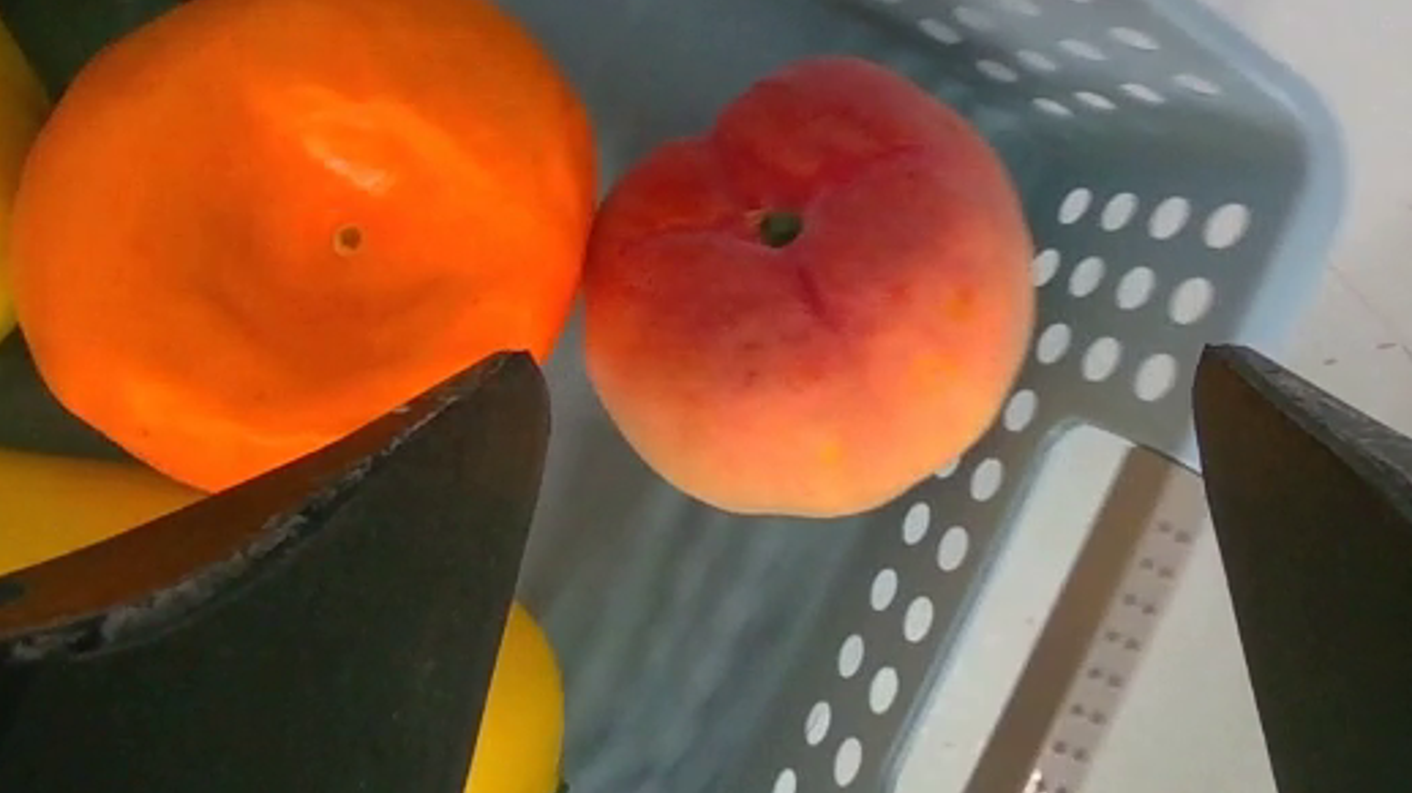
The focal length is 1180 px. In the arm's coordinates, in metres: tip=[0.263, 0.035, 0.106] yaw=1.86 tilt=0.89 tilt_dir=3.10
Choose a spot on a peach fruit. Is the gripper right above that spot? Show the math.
Peach fruit: at (808, 303)
Spot straight below the gripper: (793, 353)
Error right in the picture ≈ 0.003 m
Error up in the picture ≈ 0.006 m
Picture right, in the arm's axes = (cos(yaw), sin(yaw)) = (cos(1.86), sin(1.86)) = (-0.285, 0.958)
Picture up, in the arm's axes = (-sin(yaw), cos(yaw)) = (-0.958, -0.285)
Move = error right · picture right + error up · picture up = 0.003 · (-0.285, 0.958) + 0.006 · (-0.958, -0.285) = (-0.007, 0.001) m
Target = tip + move = (0.263, 0.035) + (-0.007, 0.001) = (0.256, 0.036) m
Length of the move = √((-0.007)² + 0.001²) = 0.007 m
Lined up (within 0.02 m)? 0.007 < 0.02, so yes
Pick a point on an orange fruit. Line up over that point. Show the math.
Orange fruit: at (303, 213)
Spot straight below the gripper: (793, 353)
Error right in the picture ≈ -0.067 m
Error up in the picture ≈ 0.021 m
Picture right, in the arm's axes = (cos(yaw), sin(yaw)) = (cos(1.86), sin(1.86)) = (-0.285, 0.958)
Picture up, in the arm's axes = (-sin(yaw), cos(yaw)) = (-0.958, -0.285)
Move = error right · picture right + error up · picture up = -0.067 · (-0.285, 0.958) + 0.021 · (-0.958, -0.285) = (-0.001, -0.070) m
Target = tip + move = (0.263, 0.035) + (-0.001, -0.070) = (0.262, -0.035) m
Length of the move = √((-0.001)² + (-0.070)²) = 0.070 m
Lined up before the move (within 0.02 m)? 0.070 ≥ 0.02, so no
